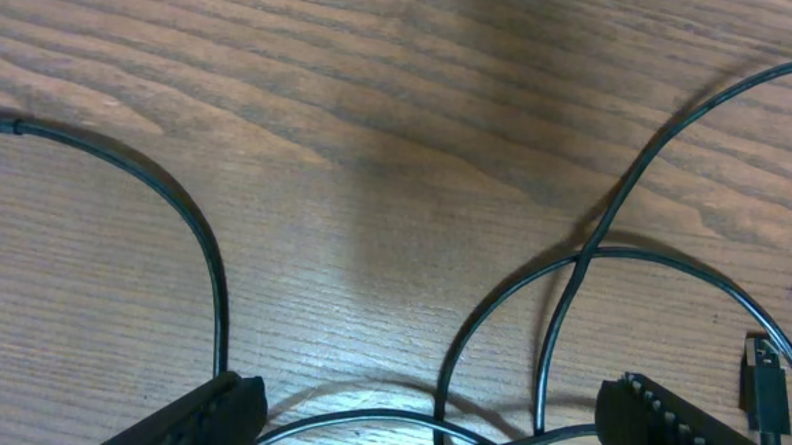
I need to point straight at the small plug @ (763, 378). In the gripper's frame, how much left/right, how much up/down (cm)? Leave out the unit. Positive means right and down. 14.6, 6.6
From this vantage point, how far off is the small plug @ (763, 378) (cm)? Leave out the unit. 19.3
